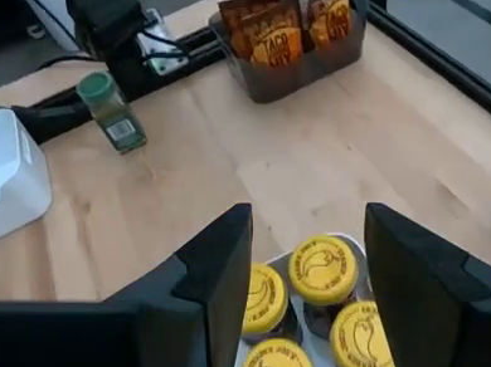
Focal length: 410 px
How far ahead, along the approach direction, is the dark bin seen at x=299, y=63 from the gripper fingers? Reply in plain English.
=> For the fingertips to be even with the dark bin seen at x=299, y=63, the arm must advance 17.6 in.
